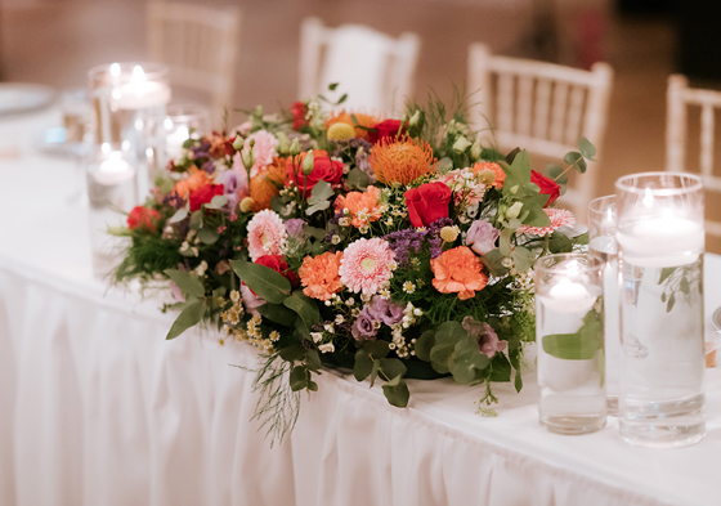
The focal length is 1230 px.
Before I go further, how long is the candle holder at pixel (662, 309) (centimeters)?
29.7cm
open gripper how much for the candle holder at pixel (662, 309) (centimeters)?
8.7cm
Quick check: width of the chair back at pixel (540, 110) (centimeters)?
37.4cm
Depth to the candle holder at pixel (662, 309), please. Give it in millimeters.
1338mm
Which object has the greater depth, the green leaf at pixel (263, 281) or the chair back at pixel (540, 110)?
the chair back
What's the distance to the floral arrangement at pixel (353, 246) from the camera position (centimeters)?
148.0cm
